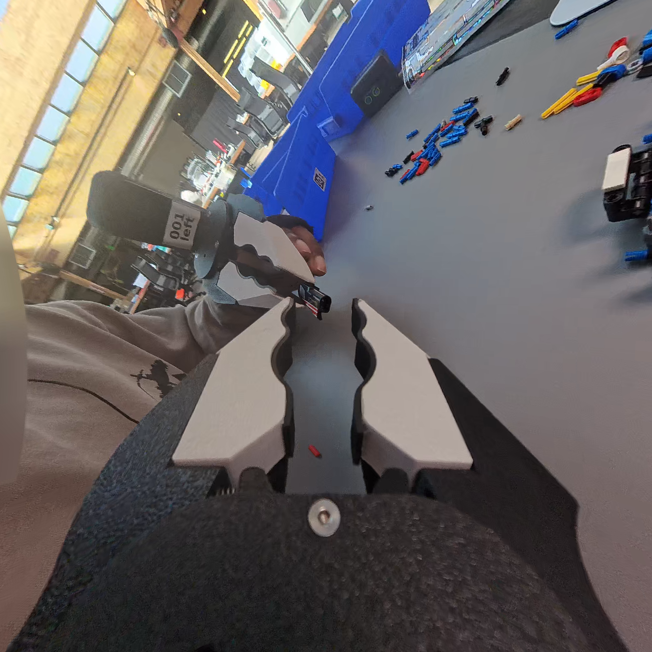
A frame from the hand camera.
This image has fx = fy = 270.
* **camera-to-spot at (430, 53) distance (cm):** 40.7
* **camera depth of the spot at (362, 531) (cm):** 4.8
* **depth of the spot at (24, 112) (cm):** 344.1
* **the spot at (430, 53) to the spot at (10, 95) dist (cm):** 553.5
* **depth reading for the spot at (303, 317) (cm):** 38.4
